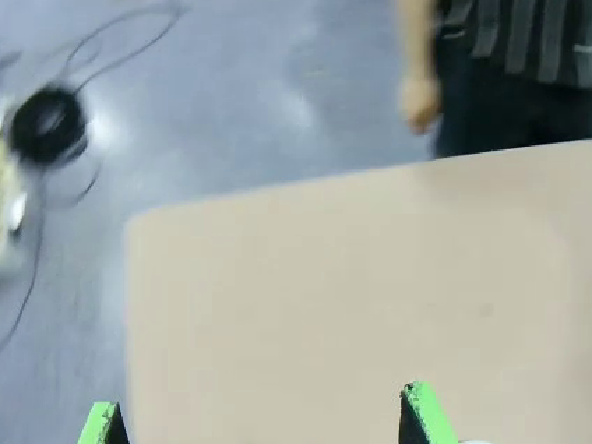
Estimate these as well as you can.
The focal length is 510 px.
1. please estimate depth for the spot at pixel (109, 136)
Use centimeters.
183.7 cm
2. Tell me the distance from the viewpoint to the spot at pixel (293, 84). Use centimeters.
185.0 cm
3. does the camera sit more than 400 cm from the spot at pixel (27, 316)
no
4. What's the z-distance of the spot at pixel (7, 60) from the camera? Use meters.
2.154 m
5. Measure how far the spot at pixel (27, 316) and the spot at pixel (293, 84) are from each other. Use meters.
1.262 m
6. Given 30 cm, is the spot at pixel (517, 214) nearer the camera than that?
no
